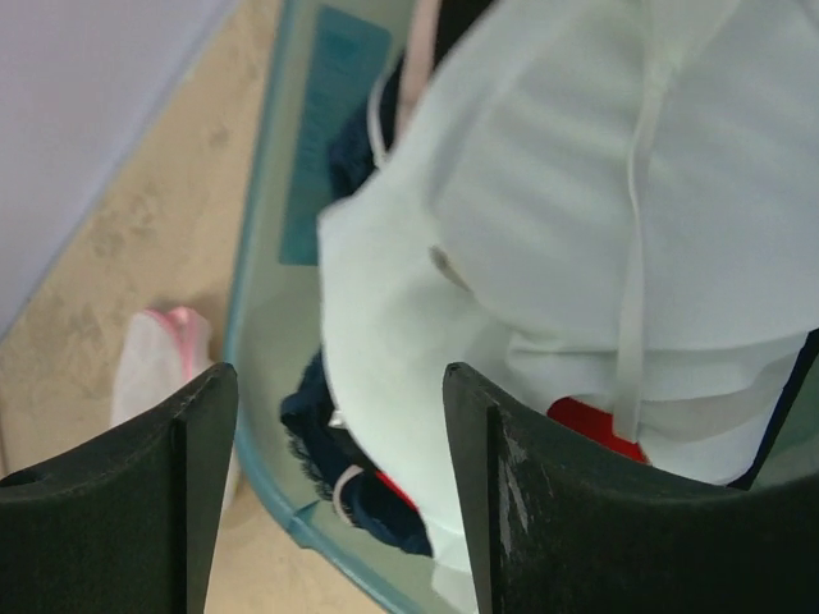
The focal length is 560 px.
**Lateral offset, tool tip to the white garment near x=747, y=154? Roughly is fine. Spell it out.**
Right ten centimetres

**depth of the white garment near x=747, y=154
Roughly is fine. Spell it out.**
Thirteen centimetres

